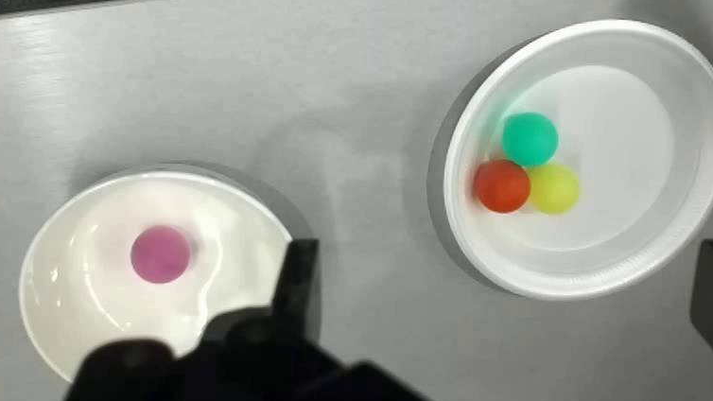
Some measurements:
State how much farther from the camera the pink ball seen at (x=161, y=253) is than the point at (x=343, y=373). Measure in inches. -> 14.8
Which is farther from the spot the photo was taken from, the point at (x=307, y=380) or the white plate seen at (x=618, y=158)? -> white plate seen at (x=618, y=158)
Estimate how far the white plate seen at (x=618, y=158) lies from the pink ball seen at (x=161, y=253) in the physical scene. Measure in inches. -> 13.7
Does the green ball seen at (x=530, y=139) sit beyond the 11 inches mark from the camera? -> Yes.
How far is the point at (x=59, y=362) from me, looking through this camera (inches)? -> 18.1
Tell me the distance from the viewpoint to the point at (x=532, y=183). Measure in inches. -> 20.2
